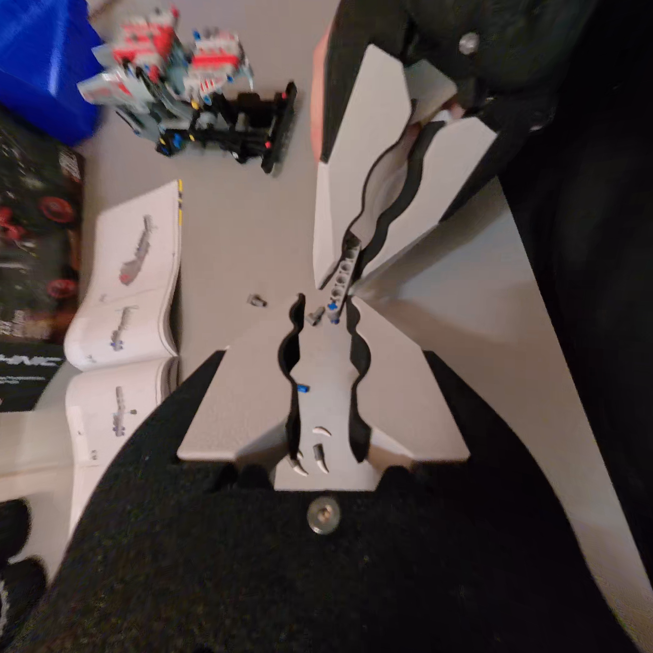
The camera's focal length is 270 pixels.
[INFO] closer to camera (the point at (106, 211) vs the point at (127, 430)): The point at (127, 430)
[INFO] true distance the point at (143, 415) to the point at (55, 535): 16 centimeters
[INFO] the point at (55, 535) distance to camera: 26 centimeters
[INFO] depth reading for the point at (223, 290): 25 centimeters
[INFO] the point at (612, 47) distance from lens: 15 centimeters
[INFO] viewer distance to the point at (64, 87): 33 centimeters
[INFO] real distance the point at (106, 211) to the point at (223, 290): 22 centimeters
